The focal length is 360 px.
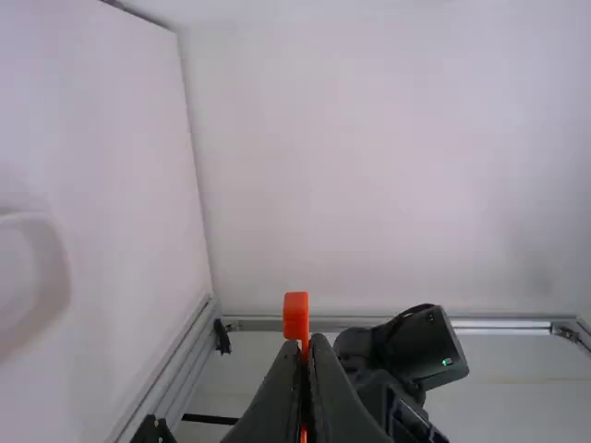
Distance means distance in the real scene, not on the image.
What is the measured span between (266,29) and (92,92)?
44.6 centimetres

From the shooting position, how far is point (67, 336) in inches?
19.49

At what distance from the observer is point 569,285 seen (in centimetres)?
95.3

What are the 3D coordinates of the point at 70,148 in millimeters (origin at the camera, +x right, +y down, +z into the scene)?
(-331, -109, 507)

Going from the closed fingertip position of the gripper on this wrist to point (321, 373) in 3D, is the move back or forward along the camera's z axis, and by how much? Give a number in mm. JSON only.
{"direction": "back", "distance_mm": 24}

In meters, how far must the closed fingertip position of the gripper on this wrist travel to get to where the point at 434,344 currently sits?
0.25

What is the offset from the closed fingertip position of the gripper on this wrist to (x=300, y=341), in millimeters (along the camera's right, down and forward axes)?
(-1, -6, -7)

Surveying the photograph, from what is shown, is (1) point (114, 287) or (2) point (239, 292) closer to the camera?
(1) point (114, 287)

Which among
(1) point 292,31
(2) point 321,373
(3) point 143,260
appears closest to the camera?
(2) point 321,373

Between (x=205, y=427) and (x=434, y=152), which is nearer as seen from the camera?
(x=434, y=152)

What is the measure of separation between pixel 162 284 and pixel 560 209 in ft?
3.18

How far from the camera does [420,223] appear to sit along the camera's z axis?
3.084 feet

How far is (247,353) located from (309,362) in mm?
1113

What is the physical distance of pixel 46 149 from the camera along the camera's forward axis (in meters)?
0.47

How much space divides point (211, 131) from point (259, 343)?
2.078 feet

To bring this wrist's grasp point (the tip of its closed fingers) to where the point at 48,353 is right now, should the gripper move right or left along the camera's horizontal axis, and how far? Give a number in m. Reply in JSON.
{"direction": "left", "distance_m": 0.331}

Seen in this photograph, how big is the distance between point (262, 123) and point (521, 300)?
0.84m

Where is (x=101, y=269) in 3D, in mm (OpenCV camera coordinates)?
(-321, 71, 567)

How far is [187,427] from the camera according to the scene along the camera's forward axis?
99.4 centimetres

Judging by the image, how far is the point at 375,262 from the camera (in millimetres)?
987

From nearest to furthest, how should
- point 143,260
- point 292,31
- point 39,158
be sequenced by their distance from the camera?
point 39,158, point 143,260, point 292,31

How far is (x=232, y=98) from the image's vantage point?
2.927 ft

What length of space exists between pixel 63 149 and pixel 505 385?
1.22 metres

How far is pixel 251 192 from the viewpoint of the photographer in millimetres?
963

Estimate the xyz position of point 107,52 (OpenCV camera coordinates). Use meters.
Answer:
(-0.325, -0.287, 0.592)

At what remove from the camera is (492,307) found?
3.258ft

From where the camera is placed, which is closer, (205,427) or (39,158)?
(39,158)
